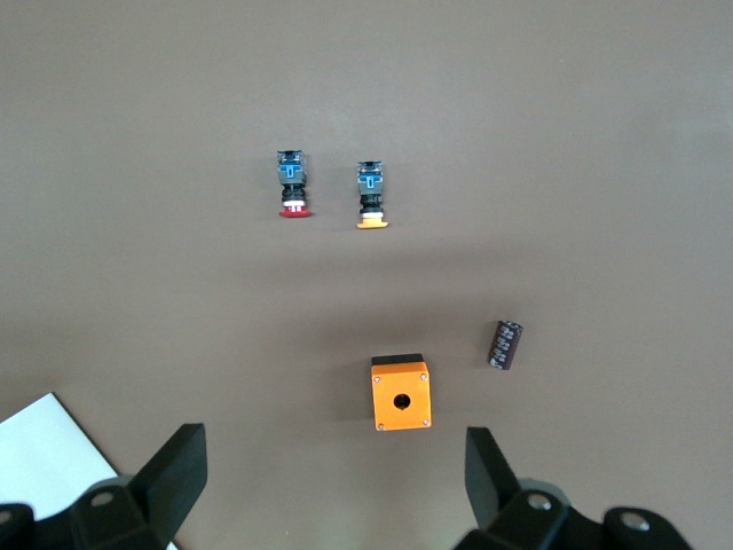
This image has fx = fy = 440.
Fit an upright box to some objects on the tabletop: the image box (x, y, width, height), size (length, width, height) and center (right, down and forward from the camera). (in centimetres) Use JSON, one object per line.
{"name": "orange square box", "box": [371, 354, 61, 77], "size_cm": [8.2, 7.2, 6.4], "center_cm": [4.5, 15.3, 59.4]}
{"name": "black cylindrical capacitor", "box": [488, 321, 35, 49], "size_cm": [6.5, 2.8, 2.9], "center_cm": [18.6, 9.2, 60.1]}

